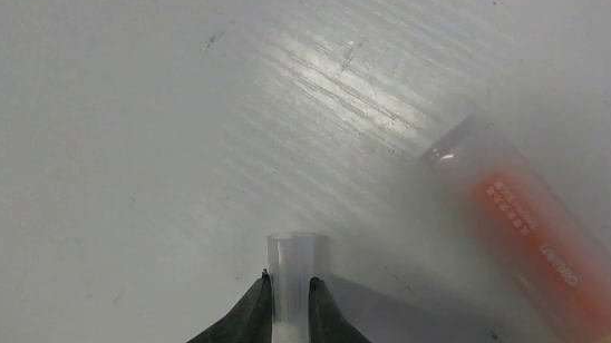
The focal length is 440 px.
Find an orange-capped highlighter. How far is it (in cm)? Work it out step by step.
Location: (589, 301)
Endpoints: (534, 304), (602, 249)
Apparent size = sqrt((602 - 534)^2 + (304 - 249)^2) = 87 px
True size: about 2.5 cm
Distance = focal length * true size / apparent size = 440 * 2.5 / 87 = 12.6 cm
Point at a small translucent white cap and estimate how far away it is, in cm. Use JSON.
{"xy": [296, 253], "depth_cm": 15.2}
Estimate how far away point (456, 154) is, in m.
0.132
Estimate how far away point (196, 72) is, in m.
0.155
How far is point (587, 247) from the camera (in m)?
0.125
